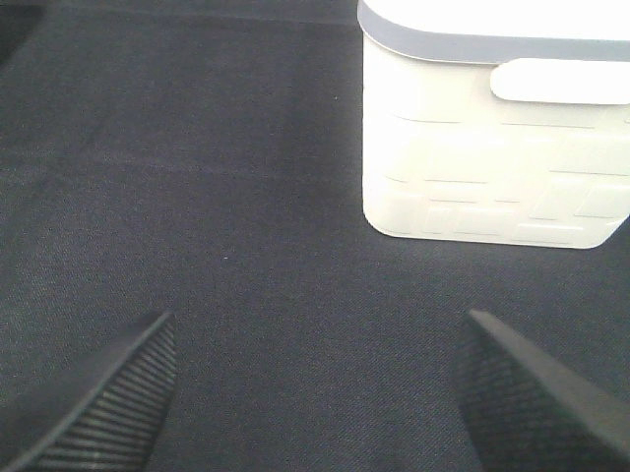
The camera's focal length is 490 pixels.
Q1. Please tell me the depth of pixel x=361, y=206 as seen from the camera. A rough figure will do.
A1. 0.46 meters

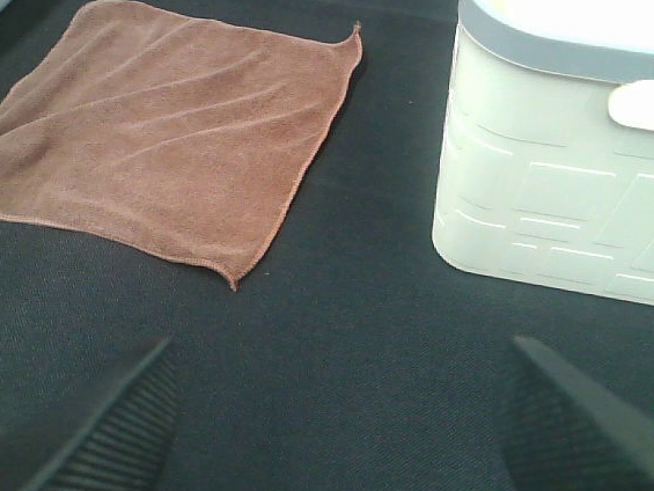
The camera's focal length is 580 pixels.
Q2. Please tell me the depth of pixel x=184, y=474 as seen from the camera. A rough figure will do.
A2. 0.35 meters

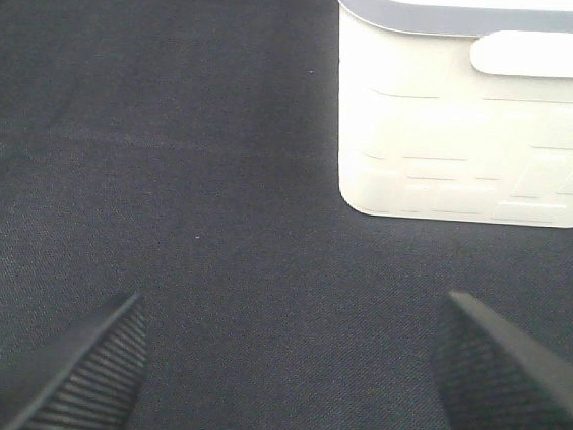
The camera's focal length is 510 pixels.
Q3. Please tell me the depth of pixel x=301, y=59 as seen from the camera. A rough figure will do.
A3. 0.57 meters

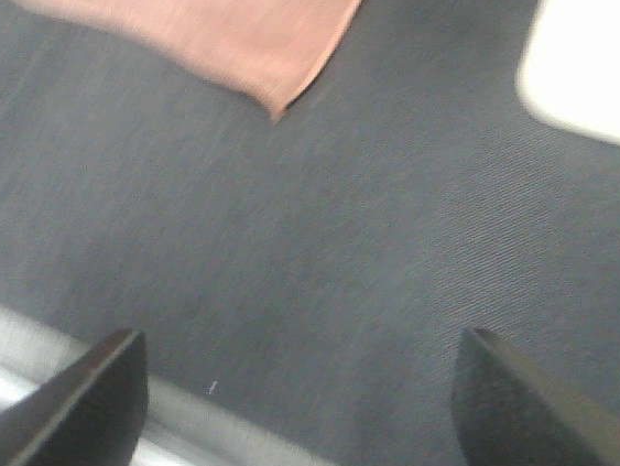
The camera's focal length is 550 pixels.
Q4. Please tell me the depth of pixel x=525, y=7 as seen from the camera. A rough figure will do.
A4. 0.39 meters

